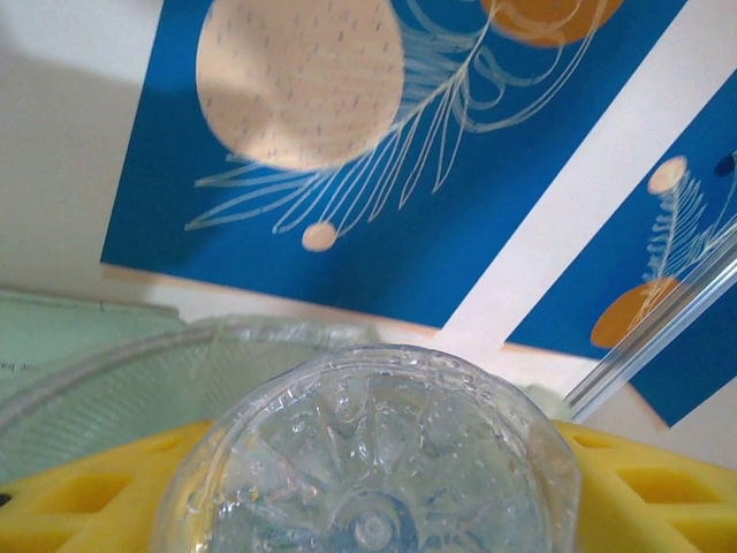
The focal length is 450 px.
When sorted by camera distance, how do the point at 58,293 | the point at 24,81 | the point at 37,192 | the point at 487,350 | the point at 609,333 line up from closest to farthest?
the point at 24,81 → the point at 37,192 → the point at 58,293 → the point at 487,350 → the point at 609,333

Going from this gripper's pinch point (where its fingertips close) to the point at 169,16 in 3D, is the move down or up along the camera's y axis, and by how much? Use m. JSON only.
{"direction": "up", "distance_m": 0.217}

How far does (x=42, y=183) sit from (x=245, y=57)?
192 mm

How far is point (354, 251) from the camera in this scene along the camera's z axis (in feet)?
1.623

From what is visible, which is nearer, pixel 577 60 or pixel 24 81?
pixel 24 81

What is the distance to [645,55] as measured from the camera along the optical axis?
1.469ft

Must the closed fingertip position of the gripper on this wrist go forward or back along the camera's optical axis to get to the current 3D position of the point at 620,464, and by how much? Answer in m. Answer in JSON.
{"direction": "back", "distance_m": 0.023}

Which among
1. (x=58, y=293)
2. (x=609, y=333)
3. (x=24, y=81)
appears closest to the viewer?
(x=24, y=81)

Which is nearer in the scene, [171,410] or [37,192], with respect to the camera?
[171,410]

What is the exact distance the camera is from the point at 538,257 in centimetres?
59.1

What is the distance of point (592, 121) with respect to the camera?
481 mm

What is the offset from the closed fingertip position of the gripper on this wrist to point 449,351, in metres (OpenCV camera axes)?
(0.116, 0.076, 0.567)

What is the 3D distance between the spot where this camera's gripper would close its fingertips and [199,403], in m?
0.112

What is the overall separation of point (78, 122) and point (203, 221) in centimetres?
12.3

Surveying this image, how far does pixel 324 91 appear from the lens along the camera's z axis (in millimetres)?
380

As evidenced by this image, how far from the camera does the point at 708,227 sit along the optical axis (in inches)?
25.94

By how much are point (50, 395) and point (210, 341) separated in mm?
62

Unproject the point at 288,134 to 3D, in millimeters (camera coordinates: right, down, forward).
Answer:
(-70, -123, 394)

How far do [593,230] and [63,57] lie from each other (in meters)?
0.585

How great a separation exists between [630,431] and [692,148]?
49.0 cm

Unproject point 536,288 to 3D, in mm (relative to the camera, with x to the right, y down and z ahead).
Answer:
(232, 18, 629)

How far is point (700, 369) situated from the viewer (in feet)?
2.340

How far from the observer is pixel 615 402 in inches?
32.00

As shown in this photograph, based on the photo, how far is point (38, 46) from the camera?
0.304 m

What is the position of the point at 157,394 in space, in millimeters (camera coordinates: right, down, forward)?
(-81, 45, 172)

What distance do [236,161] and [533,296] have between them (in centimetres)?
44.3

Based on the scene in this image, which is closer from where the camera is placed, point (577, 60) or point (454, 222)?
point (577, 60)
